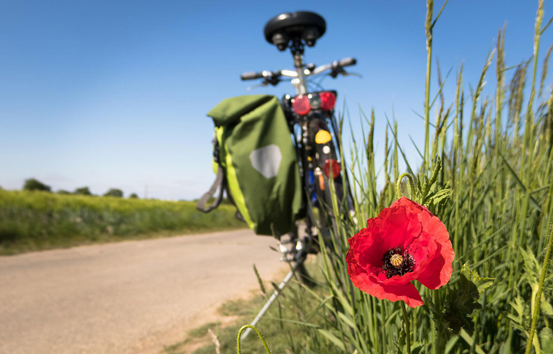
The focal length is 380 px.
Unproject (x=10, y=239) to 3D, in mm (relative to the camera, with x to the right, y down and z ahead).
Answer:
(-4393, 1030, 6211)

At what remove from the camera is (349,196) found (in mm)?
2043

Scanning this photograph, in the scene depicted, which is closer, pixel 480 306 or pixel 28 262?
pixel 480 306

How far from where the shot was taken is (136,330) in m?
2.65

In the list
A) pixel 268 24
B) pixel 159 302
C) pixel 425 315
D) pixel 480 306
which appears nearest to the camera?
pixel 480 306

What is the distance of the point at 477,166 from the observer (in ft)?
3.53

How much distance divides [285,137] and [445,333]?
5.80 ft

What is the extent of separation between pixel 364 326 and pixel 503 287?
0.35m

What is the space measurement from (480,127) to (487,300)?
16.5 inches

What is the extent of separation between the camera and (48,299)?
3.36m

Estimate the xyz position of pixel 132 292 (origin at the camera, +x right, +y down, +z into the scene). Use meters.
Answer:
(-1.41, 1.13, 3.69)

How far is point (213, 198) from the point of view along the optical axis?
7.52 ft

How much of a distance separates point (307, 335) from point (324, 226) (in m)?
0.74

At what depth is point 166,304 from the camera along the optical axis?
3316mm

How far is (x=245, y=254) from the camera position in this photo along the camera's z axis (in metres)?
6.24

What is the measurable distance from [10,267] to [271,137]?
415 centimetres

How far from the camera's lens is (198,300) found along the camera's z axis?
3.44 meters

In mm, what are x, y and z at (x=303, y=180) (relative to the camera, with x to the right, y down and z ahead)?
(173, 23, 2402)

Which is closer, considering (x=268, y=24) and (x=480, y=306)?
(x=480, y=306)

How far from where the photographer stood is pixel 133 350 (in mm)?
2309

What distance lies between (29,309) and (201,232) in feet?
24.2

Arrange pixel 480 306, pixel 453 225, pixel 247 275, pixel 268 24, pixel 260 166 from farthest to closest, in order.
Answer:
pixel 247 275 > pixel 268 24 > pixel 260 166 > pixel 453 225 > pixel 480 306

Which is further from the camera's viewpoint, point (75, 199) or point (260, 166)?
point (75, 199)
